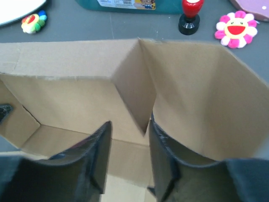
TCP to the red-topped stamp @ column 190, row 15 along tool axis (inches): 9.0
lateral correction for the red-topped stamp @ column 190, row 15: right
